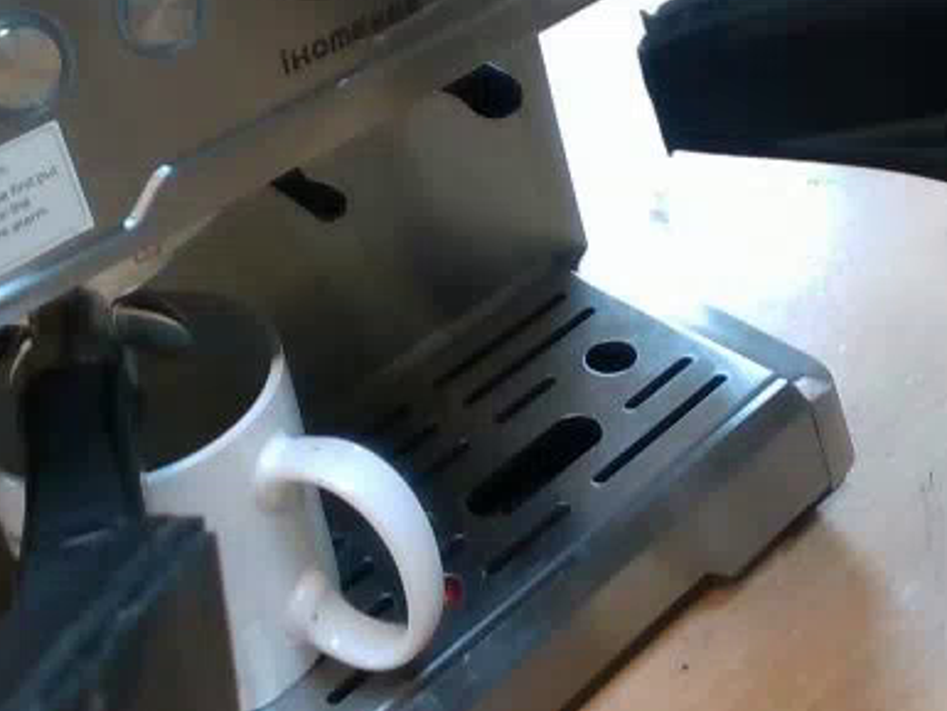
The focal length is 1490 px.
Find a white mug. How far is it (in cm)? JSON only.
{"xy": [232, 458], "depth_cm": 37.4}
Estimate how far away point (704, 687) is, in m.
0.49
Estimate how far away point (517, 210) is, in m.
0.56
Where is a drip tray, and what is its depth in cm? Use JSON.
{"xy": [603, 458], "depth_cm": 49.2}
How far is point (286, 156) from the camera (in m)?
0.32
